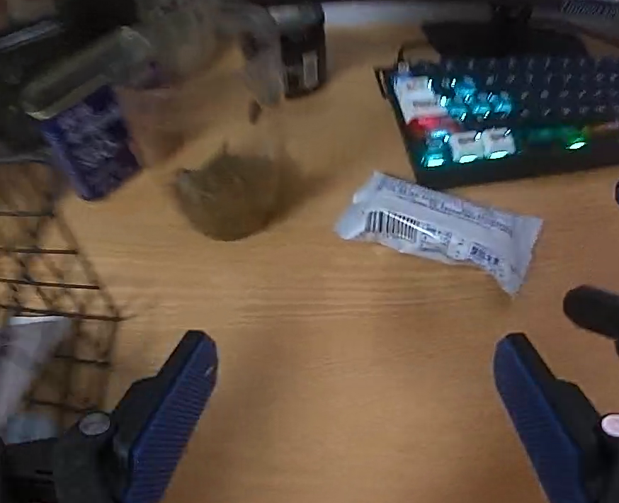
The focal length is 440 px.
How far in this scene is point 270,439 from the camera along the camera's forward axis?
0.201m

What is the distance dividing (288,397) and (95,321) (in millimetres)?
125

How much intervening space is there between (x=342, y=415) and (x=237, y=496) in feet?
0.220

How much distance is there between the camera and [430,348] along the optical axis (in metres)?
0.220

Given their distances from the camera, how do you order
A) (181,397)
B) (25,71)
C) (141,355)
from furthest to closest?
(25,71) > (141,355) > (181,397)

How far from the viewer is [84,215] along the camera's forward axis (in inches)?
11.22

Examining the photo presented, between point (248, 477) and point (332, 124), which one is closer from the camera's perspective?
point (248, 477)

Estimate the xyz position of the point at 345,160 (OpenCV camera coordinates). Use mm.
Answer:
(25, -63, 297)

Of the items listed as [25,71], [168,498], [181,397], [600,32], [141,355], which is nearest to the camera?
[181,397]

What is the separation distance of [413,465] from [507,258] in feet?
0.403

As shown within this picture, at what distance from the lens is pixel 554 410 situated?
7.7 cm

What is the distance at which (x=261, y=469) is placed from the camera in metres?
0.193

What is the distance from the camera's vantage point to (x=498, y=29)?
1.247 ft

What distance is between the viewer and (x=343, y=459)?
0.634ft

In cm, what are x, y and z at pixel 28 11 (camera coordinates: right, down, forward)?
(-20.3, -15.9, 22.3)

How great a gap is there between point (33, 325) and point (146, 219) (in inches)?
4.15

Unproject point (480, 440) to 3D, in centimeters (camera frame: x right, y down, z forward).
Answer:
(8.2, 9.6, 19.1)

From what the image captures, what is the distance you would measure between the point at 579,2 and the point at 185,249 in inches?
12.75

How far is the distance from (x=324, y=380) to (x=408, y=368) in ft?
0.143

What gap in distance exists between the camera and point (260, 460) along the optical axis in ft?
0.641

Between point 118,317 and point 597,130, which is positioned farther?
point 597,130

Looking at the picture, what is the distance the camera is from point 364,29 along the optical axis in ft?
1.312

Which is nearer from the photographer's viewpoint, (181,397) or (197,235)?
(181,397)
